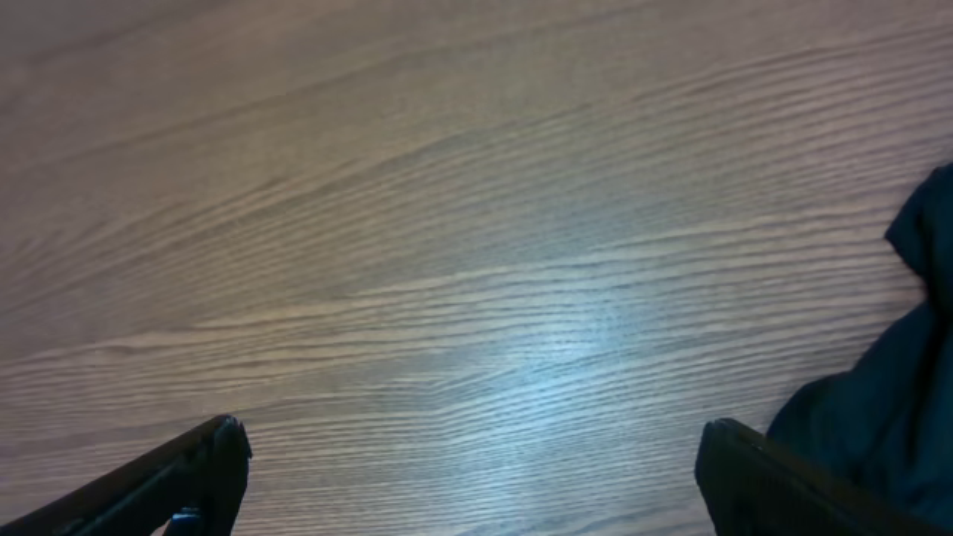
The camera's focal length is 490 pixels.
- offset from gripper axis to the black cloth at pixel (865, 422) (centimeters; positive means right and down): 20.4, 10.6
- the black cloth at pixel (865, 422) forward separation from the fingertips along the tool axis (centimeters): 12.2
